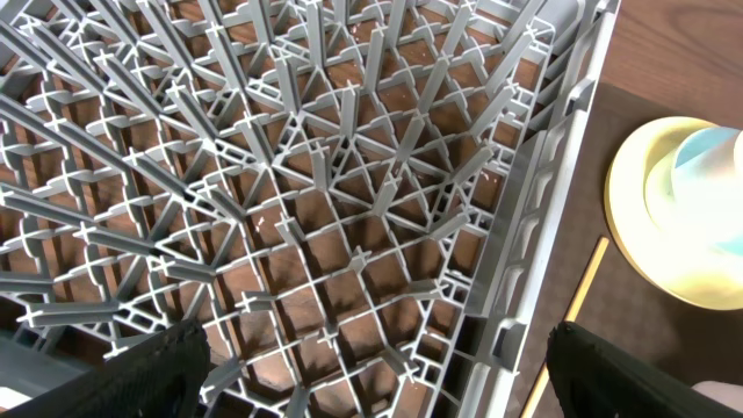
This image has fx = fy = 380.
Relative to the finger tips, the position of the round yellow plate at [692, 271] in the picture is higher.
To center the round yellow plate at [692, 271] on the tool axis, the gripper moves 0.300 meters right and 0.135 meters down.
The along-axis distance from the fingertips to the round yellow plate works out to 0.220 meters.
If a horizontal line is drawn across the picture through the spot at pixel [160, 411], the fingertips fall above it.
